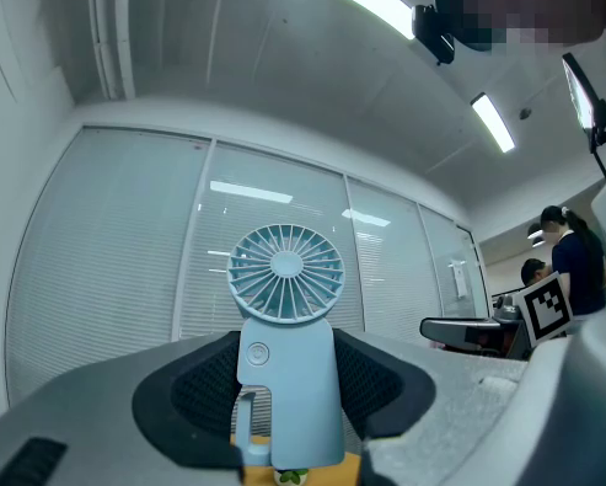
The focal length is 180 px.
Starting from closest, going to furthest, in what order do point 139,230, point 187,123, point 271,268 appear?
point 271,268 → point 139,230 → point 187,123

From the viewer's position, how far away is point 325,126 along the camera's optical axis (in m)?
1.788

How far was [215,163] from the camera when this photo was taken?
110.0cm

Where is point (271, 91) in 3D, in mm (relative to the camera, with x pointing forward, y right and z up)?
(1648, -318, 1634)

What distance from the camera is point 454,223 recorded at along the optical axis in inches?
98.15

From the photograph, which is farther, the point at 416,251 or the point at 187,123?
the point at 416,251

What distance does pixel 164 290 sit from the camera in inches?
29.50

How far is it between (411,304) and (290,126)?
1.901 m

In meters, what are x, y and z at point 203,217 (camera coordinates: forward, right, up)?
(0.955, -0.558, 0.144)

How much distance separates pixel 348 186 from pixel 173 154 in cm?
138.4

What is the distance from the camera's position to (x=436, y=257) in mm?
1883

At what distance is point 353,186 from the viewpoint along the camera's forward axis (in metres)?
1.610

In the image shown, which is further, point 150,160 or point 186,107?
point 186,107

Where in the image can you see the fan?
[285,338]

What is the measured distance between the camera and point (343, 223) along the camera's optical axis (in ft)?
4.586

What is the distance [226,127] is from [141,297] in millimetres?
1302

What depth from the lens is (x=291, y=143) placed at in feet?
4.805

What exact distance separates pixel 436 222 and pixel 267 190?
222.6 centimetres
